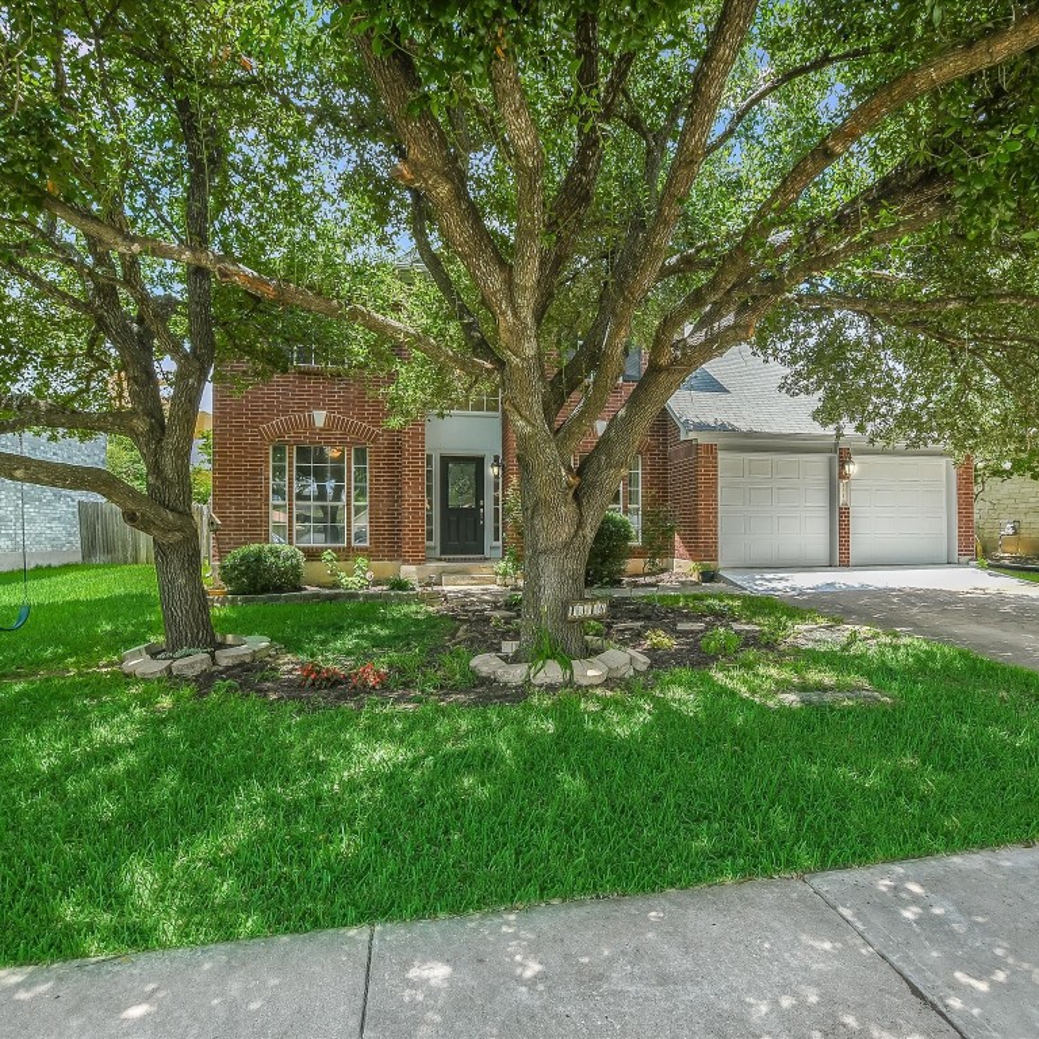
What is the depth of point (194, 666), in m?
6.285
